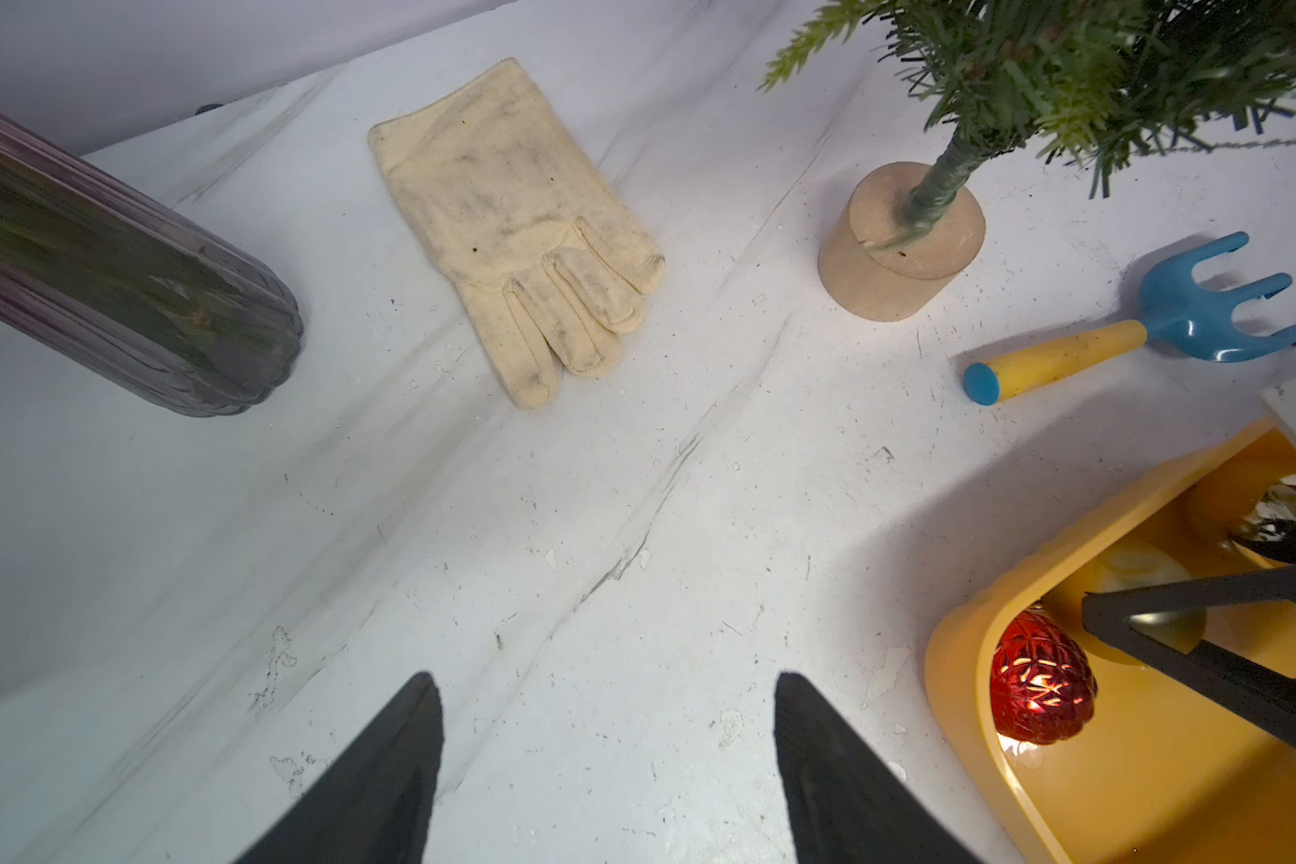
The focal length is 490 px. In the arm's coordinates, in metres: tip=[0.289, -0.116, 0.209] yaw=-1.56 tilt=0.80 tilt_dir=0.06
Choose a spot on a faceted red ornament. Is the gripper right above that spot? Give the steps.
Faceted red ornament: at (1040, 670)
Going straight down, the gripper lands at: (634, 637)
Gap right in the image ≈ 0.189 m
Gap up in the image ≈ -0.011 m
Image right, in the arm's axes = (cos(yaw), sin(yaw)) = (cos(-1.56), sin(-1.56)) = (0.011, -1.000)
Image up, in the arm's axes = (-sin(yaw), cos(yaw)) = (1.000, 0.011)
Move = gap right × image right + gap up × image up = 0.189 × (0.011, -1.000) + (-0.011) × (1.000, 0.011) = (-0.009, -0.189) m
New position = tip + move = (0.289, -0.116) + (-0.009, -0.189) = (0.280, -0.305) m
Length of the move = √((-0.009)² + (-0.189)²) = 0.189 m
Lined up (within 0.02 m)? 0.189 ≥ 0.02, so no
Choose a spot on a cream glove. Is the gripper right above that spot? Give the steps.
Cream glove: at (531, 235)
Going straight down, the gripper lands at: (634, 637)
Gap right in the image ≈ -0.067 m
Gap up in the image ≈ 0.246 m
Image right, in the arm's axes = (cos(yaw), sin(yaw)) = (cos(-1.56), sin(-1.56)) = (0.011, -1.000)
Image up, in the arm's axes = (-sin(yaw), cos(yaw)) = (1.000, 0.011)
Move = gap right × image right + gap up × image up = -0.067 × (0.011, -1.000) + 0.246 × (1.000, 0.011) = (0.245, 0.070) m
New position = tip + move = (0.289, -0.116) + (0.245, 0.070) = (0.534, -0.046) m
Length of the move = √(0.245² + 0.070²) = 0.255 m
Lined up (within 0.02 m)? 0.255 ≥ 0.02, so no
